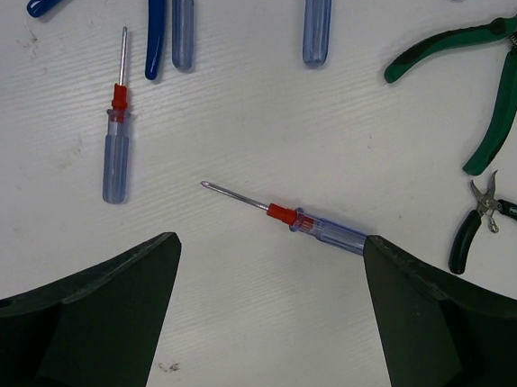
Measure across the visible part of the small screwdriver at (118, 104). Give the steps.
Actual size: about 12.8 cm
Opposite edges: (113, 203), (123, 27)
Size in the image = sqrt((123 - 113)^2 + (203 - 27)^2) = 176 px
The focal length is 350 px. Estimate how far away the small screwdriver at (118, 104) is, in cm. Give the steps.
Distance from the camera = focal length * actual size / size in the image = 350 * 12.8 / 176 = 25.5 cm
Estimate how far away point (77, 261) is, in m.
0.27
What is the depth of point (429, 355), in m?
0.09
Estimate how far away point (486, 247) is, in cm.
32.3
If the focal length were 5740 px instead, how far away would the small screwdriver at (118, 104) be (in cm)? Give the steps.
Distance from the camera = focal length * actual size / size in the image = 5740 * 12.8 / 176 = 417.5 cm
